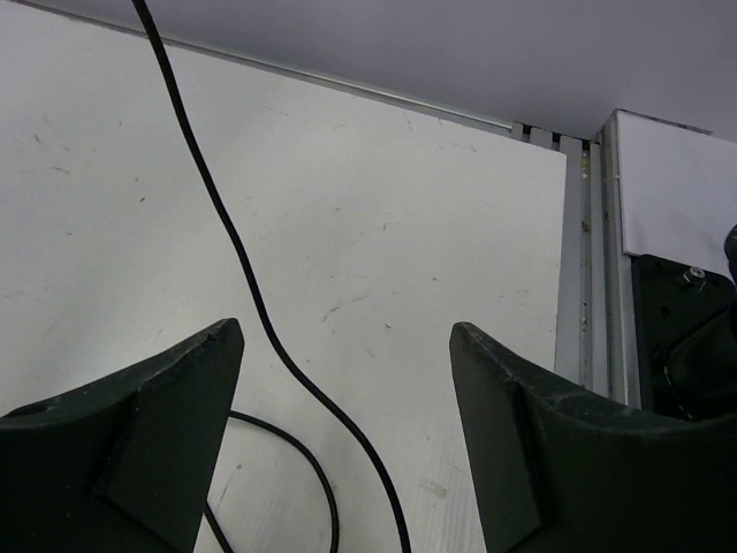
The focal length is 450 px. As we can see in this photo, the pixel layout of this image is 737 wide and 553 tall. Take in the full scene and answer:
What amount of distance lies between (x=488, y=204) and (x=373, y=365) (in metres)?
0.170

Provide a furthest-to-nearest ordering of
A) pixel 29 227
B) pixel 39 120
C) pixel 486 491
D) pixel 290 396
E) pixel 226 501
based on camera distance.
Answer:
pixel 39 120, pixel 29 227, pixel 290 396, pixel 226 501, pixel 486 491

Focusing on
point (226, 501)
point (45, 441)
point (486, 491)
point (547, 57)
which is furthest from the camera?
point (547, 57)

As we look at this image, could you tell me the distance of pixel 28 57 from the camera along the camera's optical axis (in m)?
0.406

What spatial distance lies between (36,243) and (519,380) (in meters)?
0.316

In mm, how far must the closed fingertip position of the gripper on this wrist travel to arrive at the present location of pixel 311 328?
128

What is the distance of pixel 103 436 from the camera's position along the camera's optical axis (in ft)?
0.240

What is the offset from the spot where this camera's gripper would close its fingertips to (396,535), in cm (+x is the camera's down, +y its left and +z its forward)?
(10.5, -2.3, 6.6)

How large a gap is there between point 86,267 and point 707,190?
0.494m

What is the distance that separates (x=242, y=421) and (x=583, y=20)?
1.395ft

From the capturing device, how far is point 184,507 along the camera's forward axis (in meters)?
0.106

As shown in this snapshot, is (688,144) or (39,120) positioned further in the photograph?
(688,144)

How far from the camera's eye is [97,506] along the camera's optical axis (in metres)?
0.072

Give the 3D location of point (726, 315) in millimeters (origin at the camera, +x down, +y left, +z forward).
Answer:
(18, -190, 232)

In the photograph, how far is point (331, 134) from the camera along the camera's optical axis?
15.14 inches

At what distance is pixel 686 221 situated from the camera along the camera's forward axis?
36.3cm

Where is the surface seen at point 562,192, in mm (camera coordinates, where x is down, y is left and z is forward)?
(-72, -167, 371)

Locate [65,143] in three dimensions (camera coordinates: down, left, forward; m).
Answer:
(-0.106, 0.228, 0.346)

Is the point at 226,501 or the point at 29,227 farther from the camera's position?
the point at 29,227

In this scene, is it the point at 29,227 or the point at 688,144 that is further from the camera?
the point at 688,144

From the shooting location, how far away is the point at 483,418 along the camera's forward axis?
0.112 m

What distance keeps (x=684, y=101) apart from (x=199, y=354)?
19.83 inches

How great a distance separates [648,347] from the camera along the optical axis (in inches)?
11.21

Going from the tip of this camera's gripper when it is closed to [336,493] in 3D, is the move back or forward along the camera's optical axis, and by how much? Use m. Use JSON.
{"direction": "forward", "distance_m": 0.074}

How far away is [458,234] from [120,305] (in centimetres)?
23.1

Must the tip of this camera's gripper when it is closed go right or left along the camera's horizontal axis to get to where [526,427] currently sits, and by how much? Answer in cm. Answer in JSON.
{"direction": "right", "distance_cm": 3.6}

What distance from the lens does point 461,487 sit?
23.0cm
